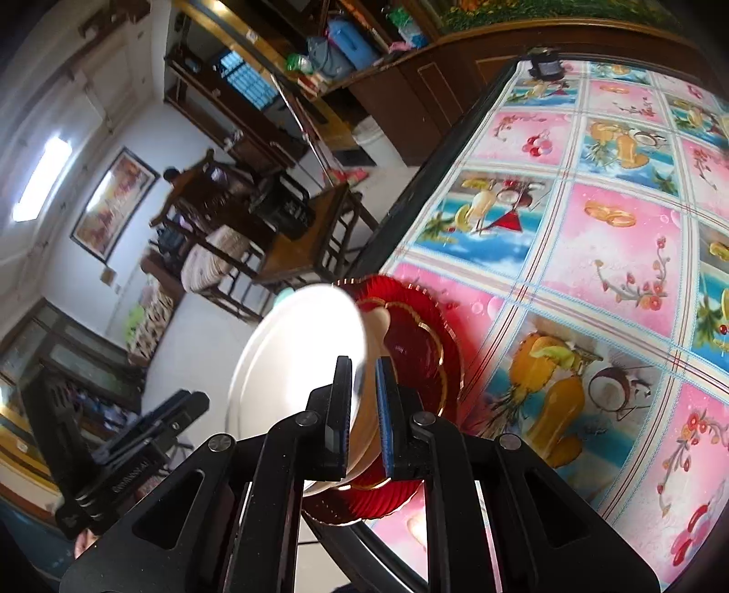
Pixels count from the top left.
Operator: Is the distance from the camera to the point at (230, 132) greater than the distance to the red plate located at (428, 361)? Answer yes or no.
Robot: yes
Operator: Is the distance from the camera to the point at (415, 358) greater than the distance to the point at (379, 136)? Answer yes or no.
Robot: no
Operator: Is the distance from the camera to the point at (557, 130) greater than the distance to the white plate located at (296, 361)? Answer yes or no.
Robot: yes
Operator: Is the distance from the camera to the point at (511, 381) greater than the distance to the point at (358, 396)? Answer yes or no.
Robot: yes
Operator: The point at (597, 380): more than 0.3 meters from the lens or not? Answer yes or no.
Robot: no
